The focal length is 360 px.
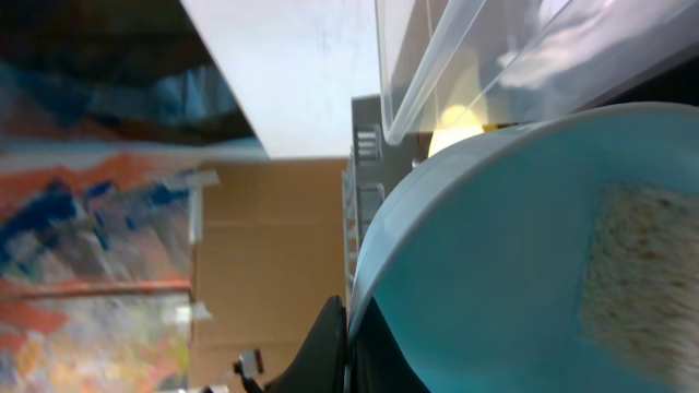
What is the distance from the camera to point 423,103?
166 mm

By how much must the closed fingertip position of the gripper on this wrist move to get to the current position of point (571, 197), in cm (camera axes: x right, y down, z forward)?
(7.6, -3.4, 2.4)

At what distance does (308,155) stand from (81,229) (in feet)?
2.798

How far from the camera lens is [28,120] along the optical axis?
4.316 feet

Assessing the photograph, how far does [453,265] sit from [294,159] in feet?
3.893

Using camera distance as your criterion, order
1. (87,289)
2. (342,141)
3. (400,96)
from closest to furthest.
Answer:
(400,96) → (342,141) → (87,289)

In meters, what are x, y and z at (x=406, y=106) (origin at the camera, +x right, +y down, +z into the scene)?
(0.029, -0.042, 0.167)

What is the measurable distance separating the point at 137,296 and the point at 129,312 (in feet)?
0.192

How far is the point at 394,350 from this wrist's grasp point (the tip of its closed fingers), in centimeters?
3.2

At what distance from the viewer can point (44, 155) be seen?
4.241 feet

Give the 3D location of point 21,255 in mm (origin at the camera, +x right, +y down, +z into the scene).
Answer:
(-1141, 215, 1233)

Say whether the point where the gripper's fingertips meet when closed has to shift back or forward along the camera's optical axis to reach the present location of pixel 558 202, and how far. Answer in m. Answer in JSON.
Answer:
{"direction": "forward", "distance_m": 0.025}

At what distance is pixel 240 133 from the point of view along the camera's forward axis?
1.297 meters

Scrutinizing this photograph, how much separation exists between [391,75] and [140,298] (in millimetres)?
1308

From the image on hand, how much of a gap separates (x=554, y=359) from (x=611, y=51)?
12.6 cm

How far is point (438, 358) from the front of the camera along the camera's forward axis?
0.433 feet

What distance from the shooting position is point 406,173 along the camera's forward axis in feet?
1.766

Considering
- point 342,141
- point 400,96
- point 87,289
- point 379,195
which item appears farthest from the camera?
point 87,289

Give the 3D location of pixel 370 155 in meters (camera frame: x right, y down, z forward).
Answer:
(0.038, -0.061, 0.547)

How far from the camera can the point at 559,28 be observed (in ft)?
0.505

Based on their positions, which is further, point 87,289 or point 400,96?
point 87,289

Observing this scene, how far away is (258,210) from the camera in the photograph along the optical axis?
1.250 meters

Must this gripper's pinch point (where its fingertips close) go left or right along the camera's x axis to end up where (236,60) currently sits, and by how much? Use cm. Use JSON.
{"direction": "left", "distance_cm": 21.2}

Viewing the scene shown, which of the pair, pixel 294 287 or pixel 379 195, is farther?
pixel 294 287

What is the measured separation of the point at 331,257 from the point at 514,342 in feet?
3.544

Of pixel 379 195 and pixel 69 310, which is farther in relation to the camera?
pixel 69 310

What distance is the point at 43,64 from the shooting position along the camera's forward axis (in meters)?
1.239
